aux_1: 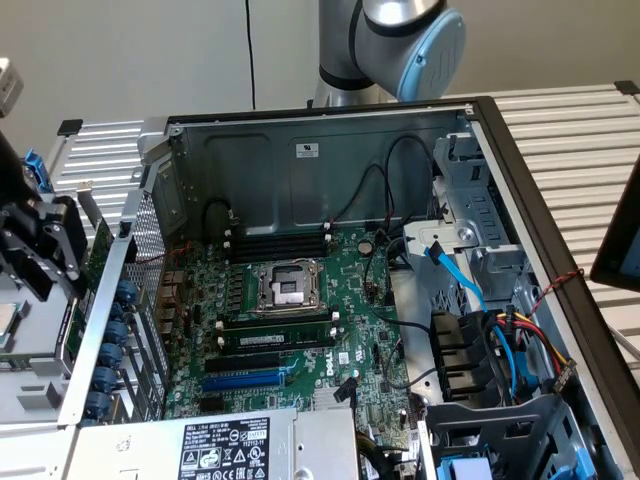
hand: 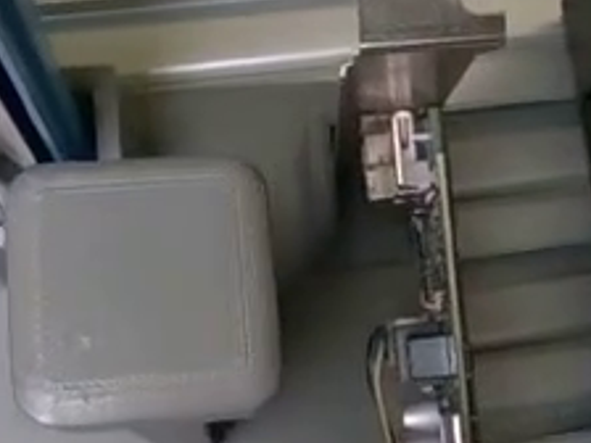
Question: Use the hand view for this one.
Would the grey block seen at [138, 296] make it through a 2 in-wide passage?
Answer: yes

